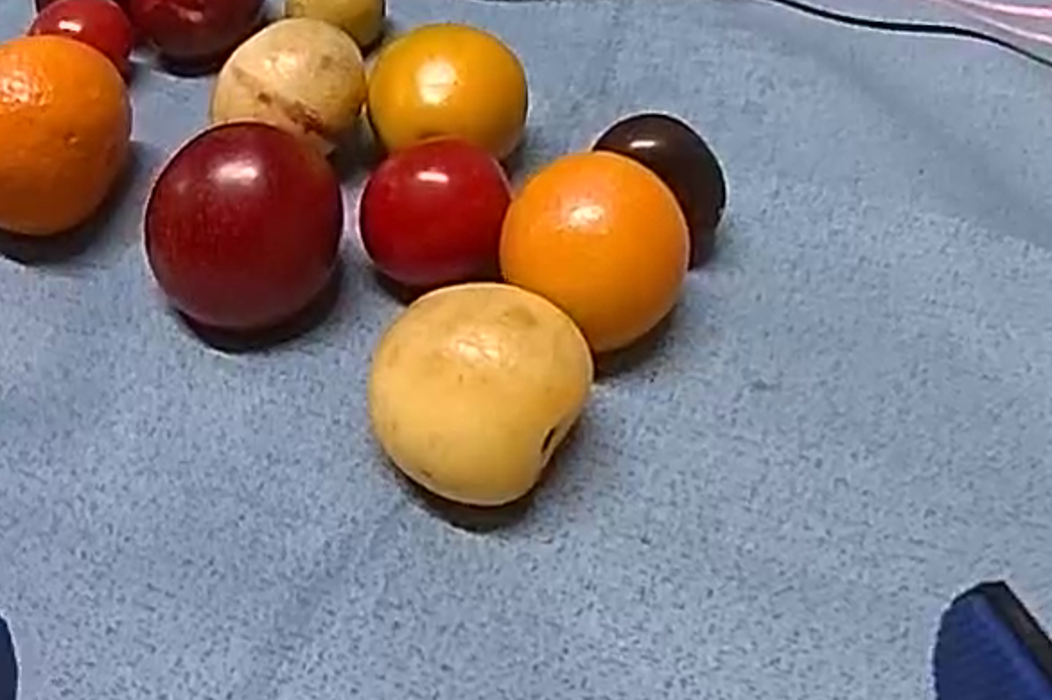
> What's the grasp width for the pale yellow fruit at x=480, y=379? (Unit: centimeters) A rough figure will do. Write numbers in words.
four centimetres
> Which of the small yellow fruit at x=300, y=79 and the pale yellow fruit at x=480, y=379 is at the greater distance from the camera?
the small yellow fruit
